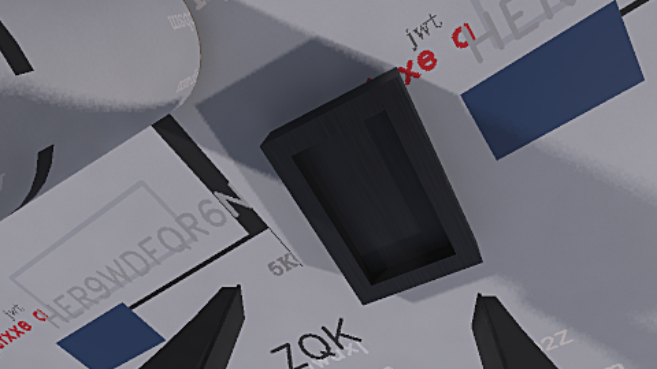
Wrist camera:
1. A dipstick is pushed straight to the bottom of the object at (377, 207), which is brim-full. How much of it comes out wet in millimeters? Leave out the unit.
8
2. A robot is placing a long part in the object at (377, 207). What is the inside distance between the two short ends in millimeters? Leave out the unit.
61
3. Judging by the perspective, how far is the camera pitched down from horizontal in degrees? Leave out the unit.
64
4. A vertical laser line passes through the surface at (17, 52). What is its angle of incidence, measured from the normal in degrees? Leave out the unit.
90
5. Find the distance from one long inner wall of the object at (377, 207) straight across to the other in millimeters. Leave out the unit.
36
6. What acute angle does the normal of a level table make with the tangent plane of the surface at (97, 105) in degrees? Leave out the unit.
0
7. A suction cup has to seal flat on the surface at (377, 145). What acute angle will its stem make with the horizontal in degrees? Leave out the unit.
90
